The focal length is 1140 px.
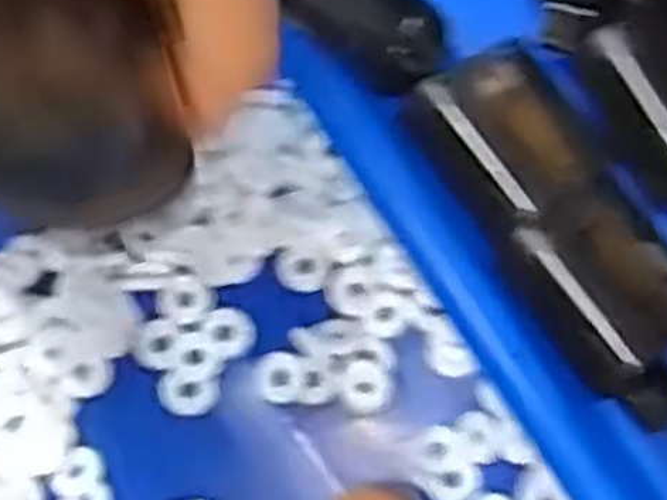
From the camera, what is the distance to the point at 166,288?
31.8cm

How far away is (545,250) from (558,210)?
0.010 m

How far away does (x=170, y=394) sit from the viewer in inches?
12.34

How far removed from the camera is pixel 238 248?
12.51 inches

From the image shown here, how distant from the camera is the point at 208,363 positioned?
1.028 ft

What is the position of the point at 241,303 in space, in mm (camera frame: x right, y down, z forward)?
(-25, 15, 319)

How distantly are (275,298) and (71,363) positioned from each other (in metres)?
0.056

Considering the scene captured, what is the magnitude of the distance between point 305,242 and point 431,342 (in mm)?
44

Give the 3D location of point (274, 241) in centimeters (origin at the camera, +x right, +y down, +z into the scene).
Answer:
(-1.6, -0.2, 31.8)

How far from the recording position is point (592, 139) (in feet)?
0.897

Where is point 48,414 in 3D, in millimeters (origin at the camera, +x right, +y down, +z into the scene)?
(-74, 44, 313)

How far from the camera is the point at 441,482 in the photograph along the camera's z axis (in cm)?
29.8

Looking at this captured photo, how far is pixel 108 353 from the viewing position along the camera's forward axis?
12.33 inches

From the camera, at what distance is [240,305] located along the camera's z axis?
0.318 m

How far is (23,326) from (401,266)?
0.332ft

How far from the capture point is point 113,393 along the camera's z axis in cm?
31.4

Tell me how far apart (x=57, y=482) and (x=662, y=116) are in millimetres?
182

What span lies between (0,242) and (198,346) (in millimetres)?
58
